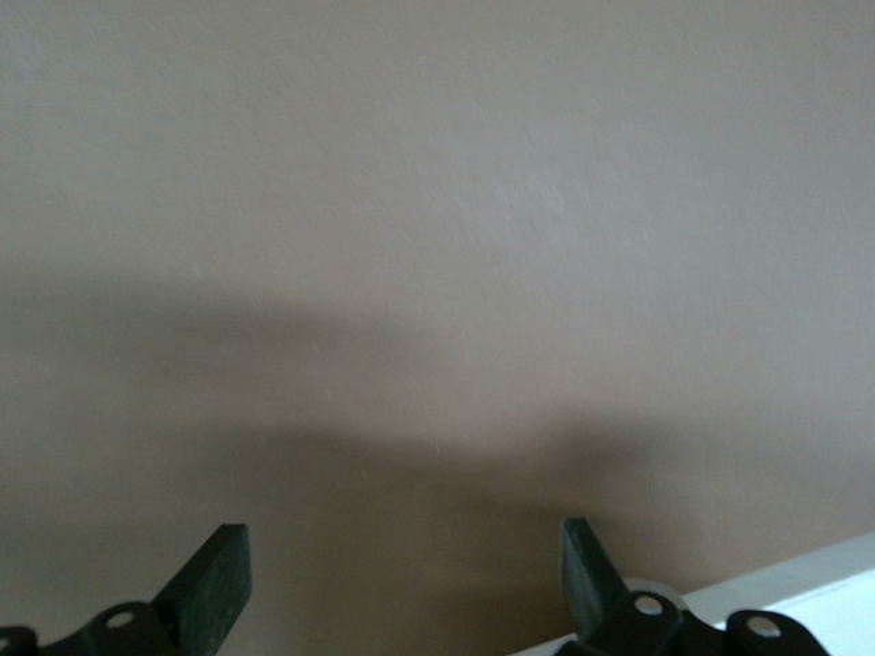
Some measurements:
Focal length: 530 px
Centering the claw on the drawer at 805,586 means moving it 20.6 cm to the right and 8.4 cm down.
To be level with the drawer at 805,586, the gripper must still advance 11.2 cm.
